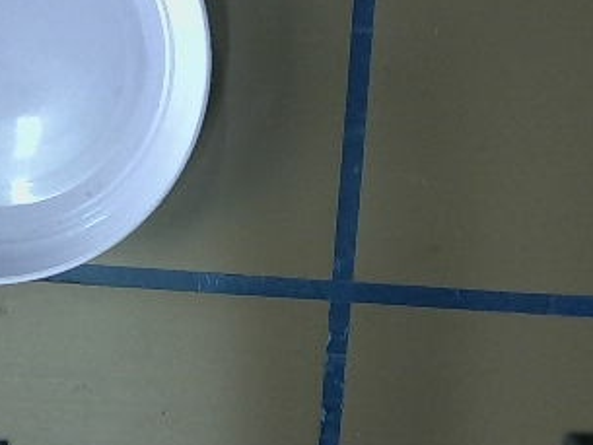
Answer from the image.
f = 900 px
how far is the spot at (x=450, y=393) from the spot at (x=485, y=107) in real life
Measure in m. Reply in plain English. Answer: It comes to 0.137m.
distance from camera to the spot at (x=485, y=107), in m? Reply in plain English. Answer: The spot at (x=485, y=107) sits about 0.422m away.
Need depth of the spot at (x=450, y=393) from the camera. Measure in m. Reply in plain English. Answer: Roughly 0.447m.
